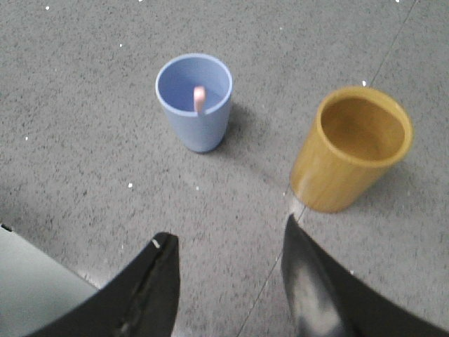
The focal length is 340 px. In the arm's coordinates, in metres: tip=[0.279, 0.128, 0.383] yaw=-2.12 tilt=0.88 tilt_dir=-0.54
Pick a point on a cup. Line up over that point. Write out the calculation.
Cup: at (360, 133)
Where the gripper would land: (234, 326)
Error right in the image ≈ 0.136 m
Error up in the image ≈ 0.171 m
Image right, in the arm's axes = (cos(yaw), sin(yaw)) = (cos(-2.12), sin(-2.12)) = (-0.522, -0.853)
Image up, in the arm's axes = (-sin(yaw), cos(yaw)) = (0.853, -0.522)
Move = error right · image right + error up · image up = 0.136 · (-0.522, -0.853) + 0.171 · (0.853, -0.522) = (0.075, -0.205) m
Goal = tip + move = (0.279, 0.128) + (0.075, -0.205) = (0.354, -0.077) m
Length of the move = √(0.075² + (-0.205)²) = 0.218 m
Lined up before moving (within 0.02 m)? 0.218 ≥ 0.02, so no
